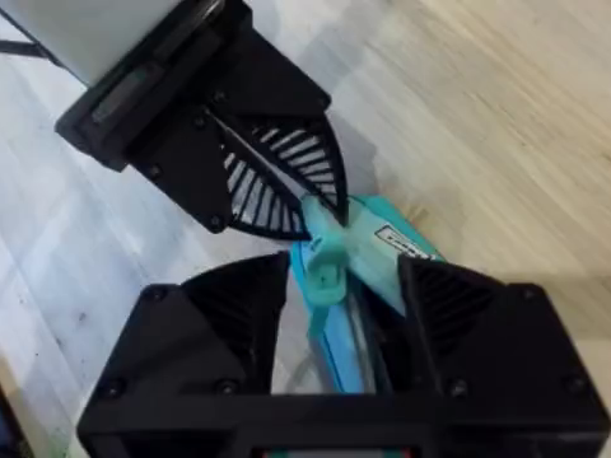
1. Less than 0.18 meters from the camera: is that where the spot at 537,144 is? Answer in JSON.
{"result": false}
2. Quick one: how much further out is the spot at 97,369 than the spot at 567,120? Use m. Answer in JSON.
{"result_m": 0.080}
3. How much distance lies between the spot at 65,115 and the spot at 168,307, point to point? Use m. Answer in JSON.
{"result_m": 0.103}
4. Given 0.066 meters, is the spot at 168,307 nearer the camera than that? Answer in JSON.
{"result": false}
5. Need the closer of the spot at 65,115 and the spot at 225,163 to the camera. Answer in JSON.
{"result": "spot at 65,115"}
